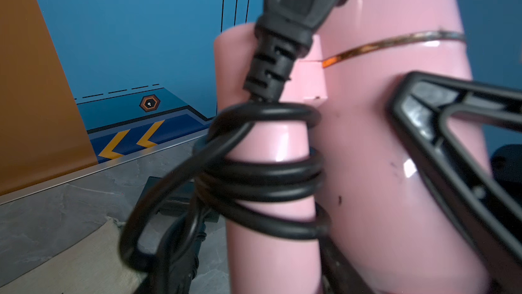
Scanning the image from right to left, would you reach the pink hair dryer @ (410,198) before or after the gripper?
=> before
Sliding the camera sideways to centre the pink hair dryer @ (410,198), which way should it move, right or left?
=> right
